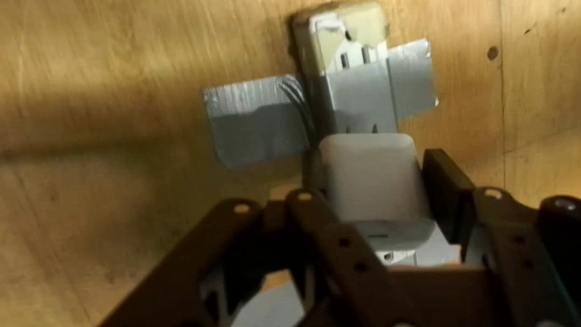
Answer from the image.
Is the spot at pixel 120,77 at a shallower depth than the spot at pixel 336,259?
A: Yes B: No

B

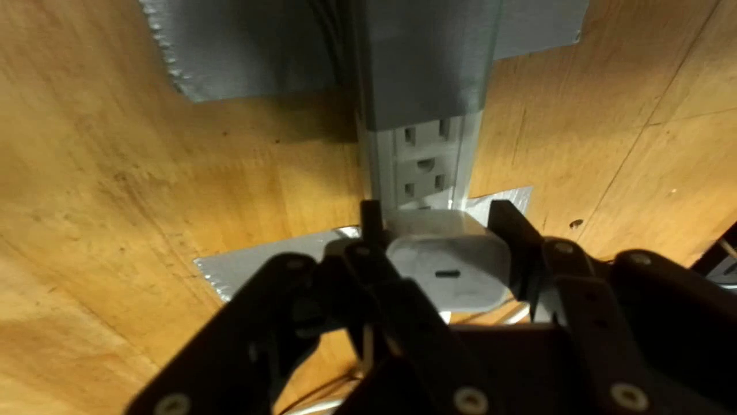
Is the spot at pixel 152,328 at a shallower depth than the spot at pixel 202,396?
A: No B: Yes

A

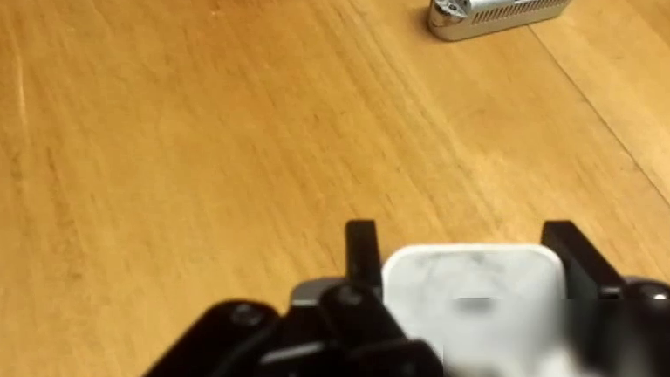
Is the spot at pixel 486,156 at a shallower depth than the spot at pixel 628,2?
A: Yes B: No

A

